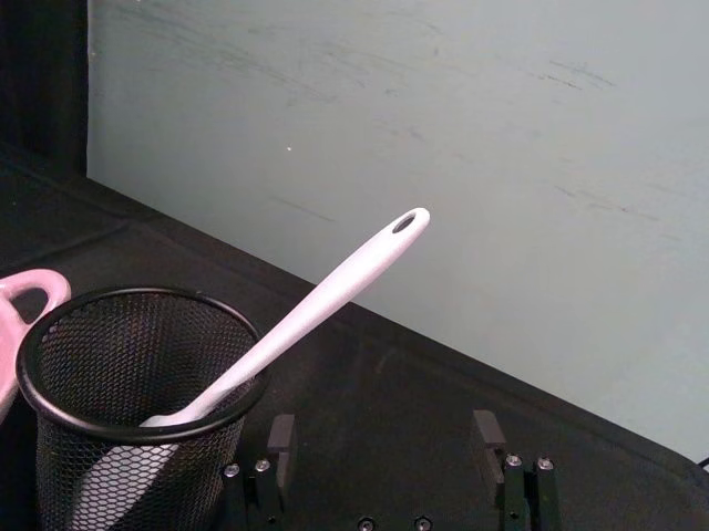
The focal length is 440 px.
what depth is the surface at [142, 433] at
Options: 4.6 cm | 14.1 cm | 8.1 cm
14.1 cm
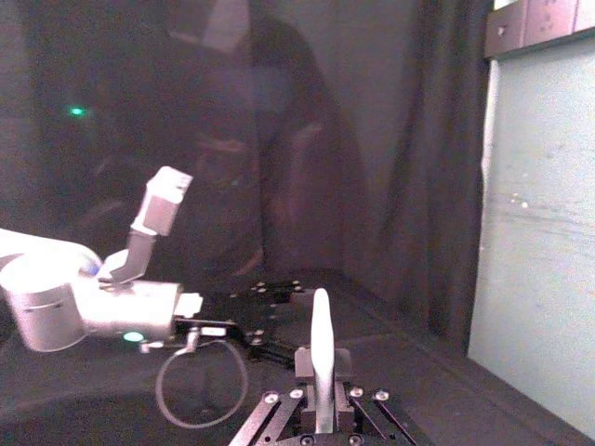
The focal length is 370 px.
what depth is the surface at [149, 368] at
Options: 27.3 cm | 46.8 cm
46.8 cm
